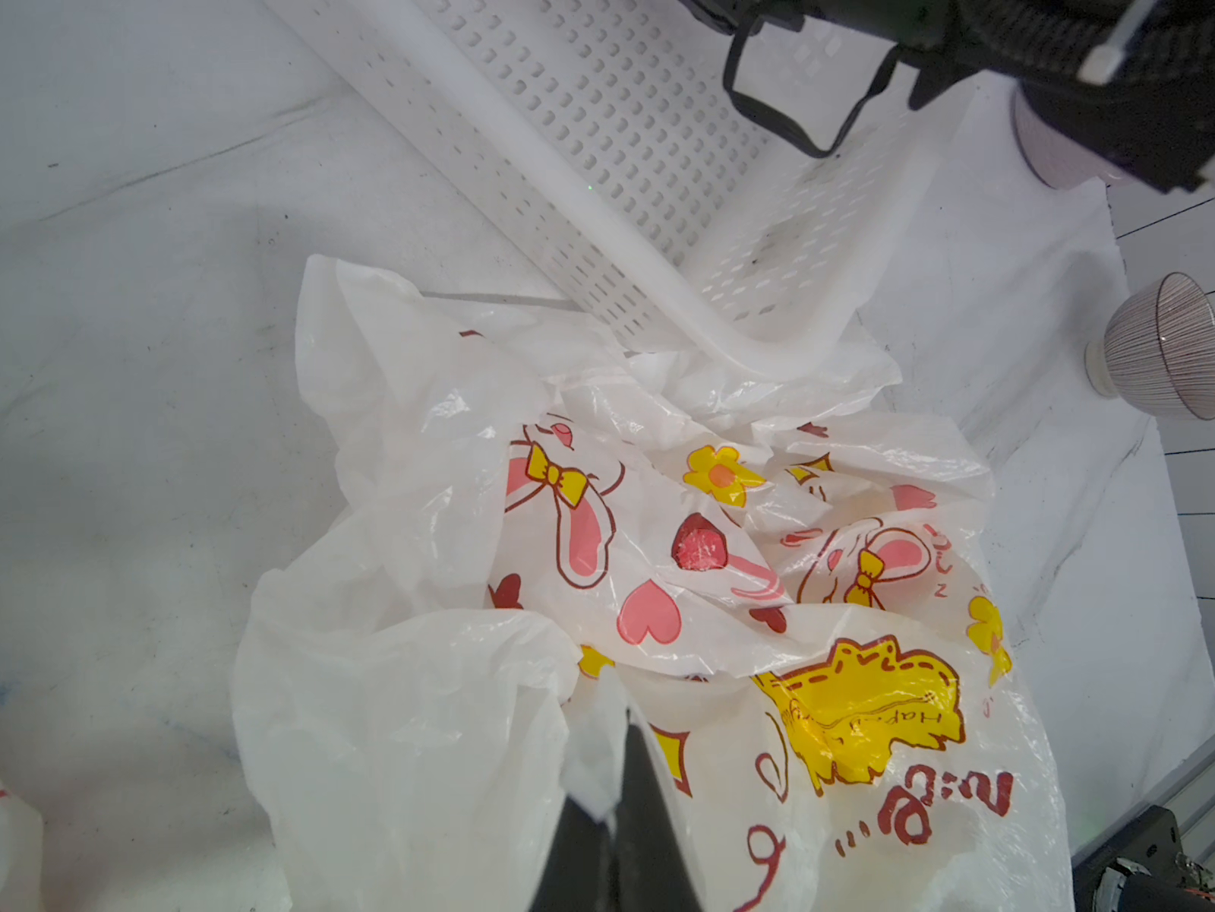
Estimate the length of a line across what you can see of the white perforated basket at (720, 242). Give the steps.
Real size: about 24.9 cm
Edge pixels: (341, 74), (893, 250)
Size in pixels = sqrt((893 - 341)^2 + (250 - 74)^2) = 579 px
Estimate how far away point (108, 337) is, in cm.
18.3
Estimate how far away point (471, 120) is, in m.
0.15
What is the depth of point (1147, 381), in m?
0.40
